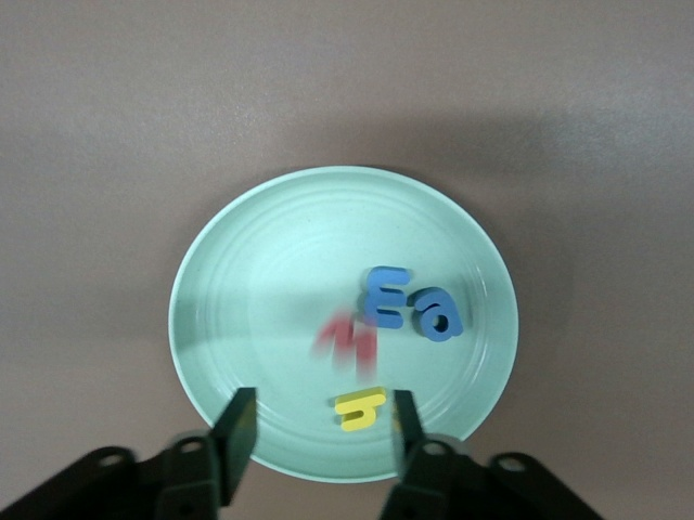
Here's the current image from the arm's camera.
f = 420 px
I need to know which of the point at [477, 234] and the point at [22, 372] is farther from the camera.
Answer:
The point at [22, 372].
How far away does the point at [316, 252] sit from the point where this was shot in cm?
Answer:
About 24.9cm.
Length of the straight line joining the point at [316, 252] and the point at [392, 212] in cm?
Answer:
About 5.1cm.
